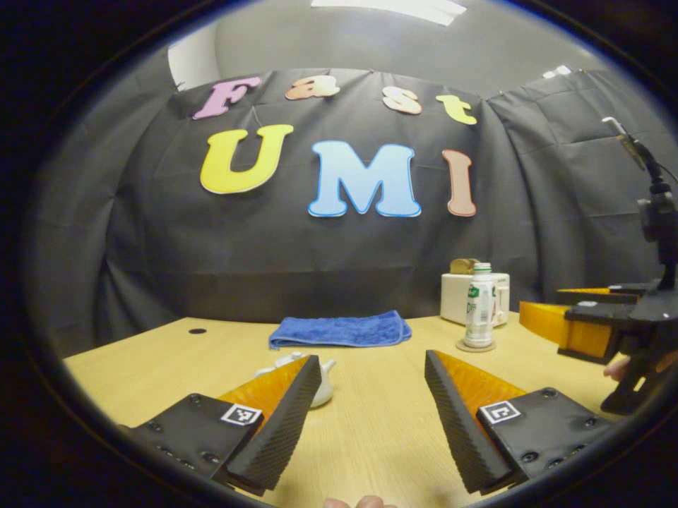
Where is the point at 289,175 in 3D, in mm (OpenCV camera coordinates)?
(-173, -302, 716)

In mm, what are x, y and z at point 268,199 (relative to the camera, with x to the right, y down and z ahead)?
(-238, -204, 704)

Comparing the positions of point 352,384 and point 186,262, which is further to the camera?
point 186,262

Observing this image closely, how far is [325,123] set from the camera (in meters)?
0.748

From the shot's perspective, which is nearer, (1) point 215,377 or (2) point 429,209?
(1) point 215,377

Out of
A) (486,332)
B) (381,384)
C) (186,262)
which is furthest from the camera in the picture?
(186,262)

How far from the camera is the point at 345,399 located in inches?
10.59

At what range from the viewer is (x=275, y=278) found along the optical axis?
69.0 cm

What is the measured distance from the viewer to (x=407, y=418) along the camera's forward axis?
20.4 cm

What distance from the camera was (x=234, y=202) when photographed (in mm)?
696

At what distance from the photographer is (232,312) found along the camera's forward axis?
698 millimetres

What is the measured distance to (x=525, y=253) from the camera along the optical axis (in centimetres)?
67.4

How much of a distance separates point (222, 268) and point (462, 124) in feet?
4.063

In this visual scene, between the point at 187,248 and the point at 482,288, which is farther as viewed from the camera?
the point at 187,248

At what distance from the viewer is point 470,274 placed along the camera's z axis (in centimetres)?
57.6

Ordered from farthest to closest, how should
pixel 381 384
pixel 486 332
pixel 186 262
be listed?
pixel 186 262 > pixel 486 332 > pixel 381 384

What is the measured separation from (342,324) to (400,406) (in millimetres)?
375

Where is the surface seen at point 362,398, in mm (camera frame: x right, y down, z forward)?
(27, 243, 270)

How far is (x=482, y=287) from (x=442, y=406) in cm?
38.9

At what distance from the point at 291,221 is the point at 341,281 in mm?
266

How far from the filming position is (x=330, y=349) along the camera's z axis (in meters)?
0.480

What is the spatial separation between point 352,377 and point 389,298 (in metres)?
0.406

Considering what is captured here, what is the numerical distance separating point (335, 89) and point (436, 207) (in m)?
0.763
